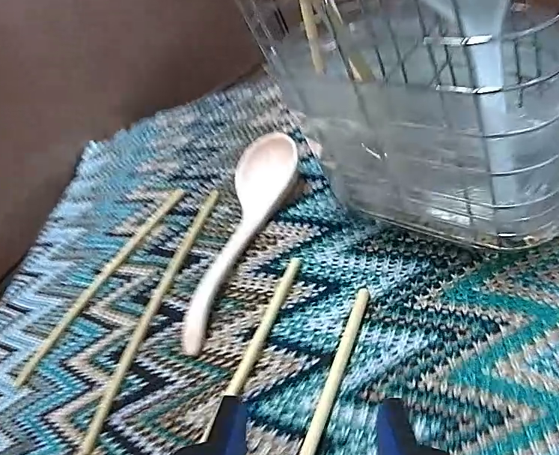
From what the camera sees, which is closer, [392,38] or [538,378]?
[538,378]

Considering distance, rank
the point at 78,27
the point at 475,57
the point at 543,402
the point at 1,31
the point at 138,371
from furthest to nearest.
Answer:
the point at 78,27, the point at 1,31, the point at 138,371, the point at 475,57, the point at 543,402

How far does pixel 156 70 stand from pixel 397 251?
16.24 inches

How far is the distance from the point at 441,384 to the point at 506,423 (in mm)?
33

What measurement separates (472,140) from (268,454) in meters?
0.153

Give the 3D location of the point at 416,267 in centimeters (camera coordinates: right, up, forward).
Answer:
(6.6, -1.8, 21.5)

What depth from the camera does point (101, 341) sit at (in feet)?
0.905

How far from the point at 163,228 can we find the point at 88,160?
0.228 m

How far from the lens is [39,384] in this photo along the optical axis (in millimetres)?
276

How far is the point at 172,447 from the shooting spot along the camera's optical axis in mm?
201

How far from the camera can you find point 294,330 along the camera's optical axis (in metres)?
0.220

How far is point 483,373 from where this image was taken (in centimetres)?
16.5

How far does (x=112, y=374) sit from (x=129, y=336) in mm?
27

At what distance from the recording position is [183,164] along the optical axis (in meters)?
0.383

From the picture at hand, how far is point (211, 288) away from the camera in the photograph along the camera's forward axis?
250 millimetres

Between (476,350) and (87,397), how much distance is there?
0.217 metres

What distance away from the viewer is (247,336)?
23.0cm

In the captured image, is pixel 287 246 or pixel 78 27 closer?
pixel 287 246

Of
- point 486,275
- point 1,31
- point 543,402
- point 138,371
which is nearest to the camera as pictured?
point 543,402

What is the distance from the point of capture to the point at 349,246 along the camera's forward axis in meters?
0.243

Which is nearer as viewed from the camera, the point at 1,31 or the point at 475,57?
the point at 475,57

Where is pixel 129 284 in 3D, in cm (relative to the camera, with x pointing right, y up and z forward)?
(-10.2, -3.6, 30.1)

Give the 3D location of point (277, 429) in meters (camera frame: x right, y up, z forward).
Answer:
(-0.002, -0.087, 0.187)
